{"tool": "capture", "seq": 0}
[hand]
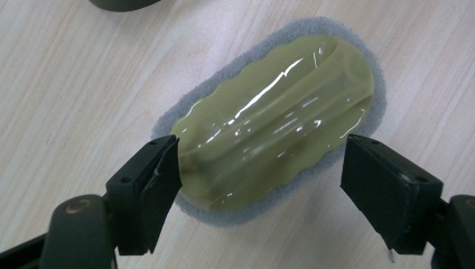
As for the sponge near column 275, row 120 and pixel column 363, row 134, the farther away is pixel column 363, row 134.
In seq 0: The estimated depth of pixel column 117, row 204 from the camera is 7cm.
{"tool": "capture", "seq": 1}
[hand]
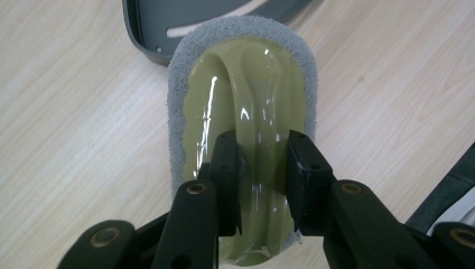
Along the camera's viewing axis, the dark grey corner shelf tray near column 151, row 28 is 20cm out.
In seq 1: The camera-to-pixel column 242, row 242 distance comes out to 10cm.
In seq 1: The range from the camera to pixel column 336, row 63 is 24cm.
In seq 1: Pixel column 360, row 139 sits 25cm from the camera.
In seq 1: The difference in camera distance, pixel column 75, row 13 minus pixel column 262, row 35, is 9cm.
